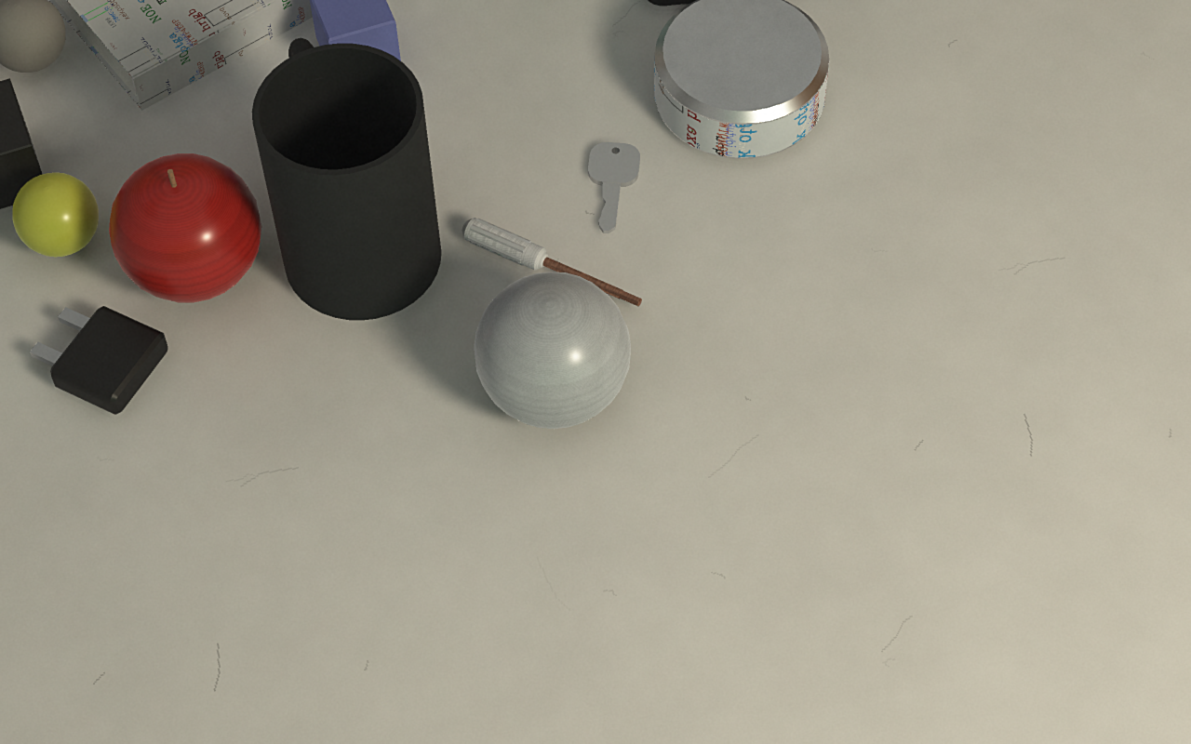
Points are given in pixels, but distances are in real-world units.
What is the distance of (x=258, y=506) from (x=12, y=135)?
0.225 meters

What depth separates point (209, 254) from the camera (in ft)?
3.371

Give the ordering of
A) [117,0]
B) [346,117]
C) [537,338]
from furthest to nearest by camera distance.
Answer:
1. [117,0]
2. [346,117]
3. [537,338]

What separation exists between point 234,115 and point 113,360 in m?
0.162

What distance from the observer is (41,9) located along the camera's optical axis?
112.6 centimetres

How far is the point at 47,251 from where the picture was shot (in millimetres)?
1067

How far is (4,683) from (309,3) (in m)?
0.389

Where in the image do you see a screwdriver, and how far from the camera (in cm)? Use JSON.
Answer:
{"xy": [528, 254], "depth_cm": 106.9}

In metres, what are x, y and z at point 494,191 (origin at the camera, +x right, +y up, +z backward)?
(-0.049, 0.088, -1.105)

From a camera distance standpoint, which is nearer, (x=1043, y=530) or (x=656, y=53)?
(x=1043, y=530)

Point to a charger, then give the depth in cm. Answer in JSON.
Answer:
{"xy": [104, 357], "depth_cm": 103.6}

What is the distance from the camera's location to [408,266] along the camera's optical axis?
3.426 ft

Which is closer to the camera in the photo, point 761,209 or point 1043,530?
point 1043,530

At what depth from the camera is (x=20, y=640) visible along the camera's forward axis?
974 mm

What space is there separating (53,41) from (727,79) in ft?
1.099

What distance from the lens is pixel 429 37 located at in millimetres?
1160

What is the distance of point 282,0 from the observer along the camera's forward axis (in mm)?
1145

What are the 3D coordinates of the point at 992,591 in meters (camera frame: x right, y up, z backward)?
(0.171, -0.095, -0.980)

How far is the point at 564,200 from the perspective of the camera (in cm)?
110.1
